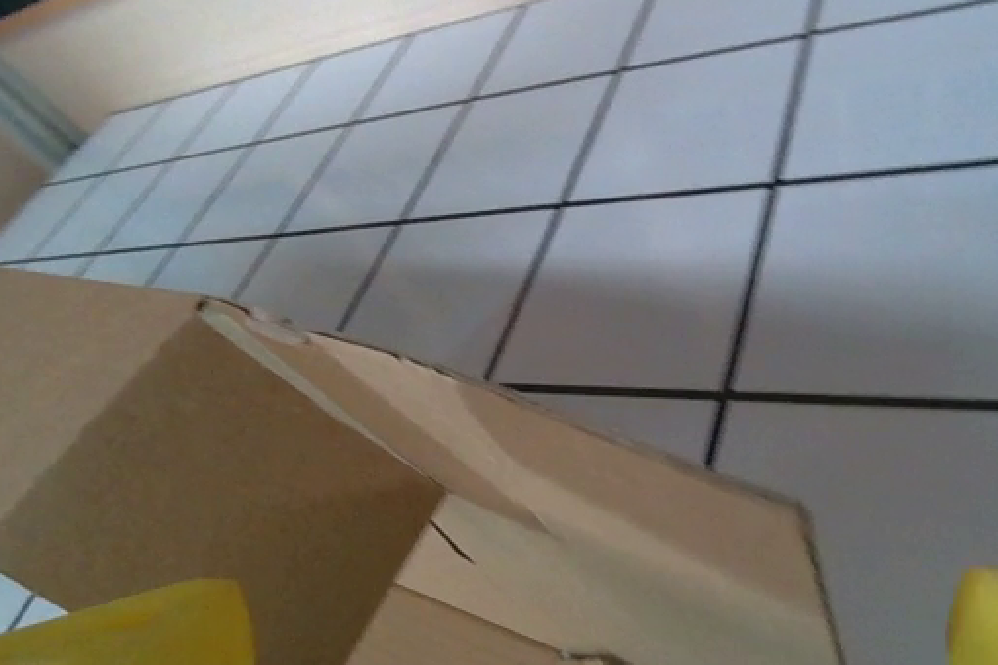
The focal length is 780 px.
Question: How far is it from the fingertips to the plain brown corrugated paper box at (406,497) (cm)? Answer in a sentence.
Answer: The separation between the fingertips and the plain brown corrugated paper box at (406,497) measures 5.3 centimetres.

